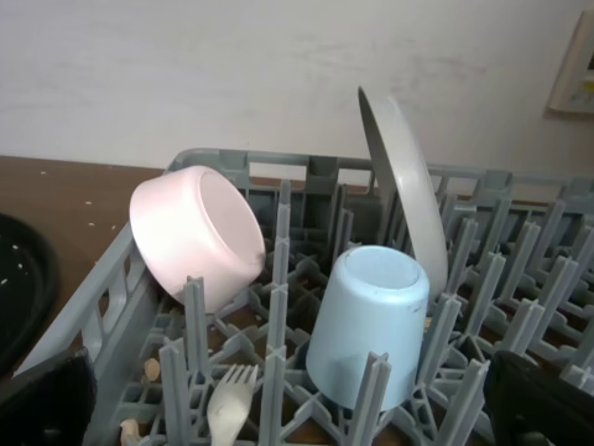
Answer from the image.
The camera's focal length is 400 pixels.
What planar nudge makes the fingers point straight at the white fork at (227, 413)? Use a full sentence.
The sideways and vertical offset from the gripper's axis to the white fork at (227, 413) is 3 cm to the left and 13 cm down.

quick check: the light-blue cup at (371, 314) left or right of the tool tip
Use a full sentence.
With respect to the fingers, the light-blue cup at (371, 314) is located on the right.

Forward gap along the gripper's pointing direction between gripper tips and the light-blue cup at (371, 314)? Use a full sentence.
The forward distance from the fingertips along the gripper's pointing direction to the light-blue cup at (371, 314) is 11 cm.

i need the depth for the white fork at (227, 413)
Use a full sentence.
The z-distance from the camera to the white fork at (227, 413) is 23 cm.

